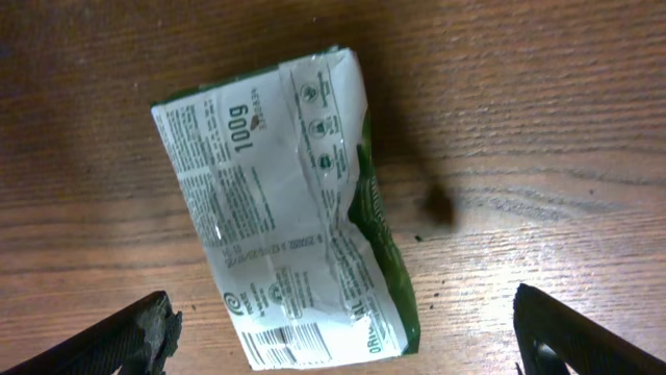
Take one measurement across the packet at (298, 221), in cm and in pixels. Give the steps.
Actual span ≈ 5.0 cm
Edges: (205, 249), (380, 198)
Span in pixels = √((380 − 205)² + (249 − 198)²) = 182 px
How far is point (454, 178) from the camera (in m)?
0.11
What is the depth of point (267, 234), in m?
0.09
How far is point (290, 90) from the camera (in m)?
0.08
